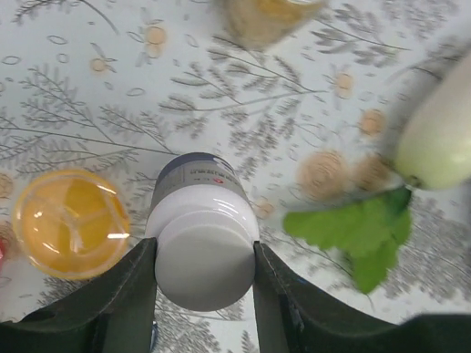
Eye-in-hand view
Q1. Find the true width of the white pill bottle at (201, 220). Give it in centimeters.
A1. about 4.2 centimeters

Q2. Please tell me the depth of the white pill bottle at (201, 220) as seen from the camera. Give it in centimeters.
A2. about 13.0 centimeters

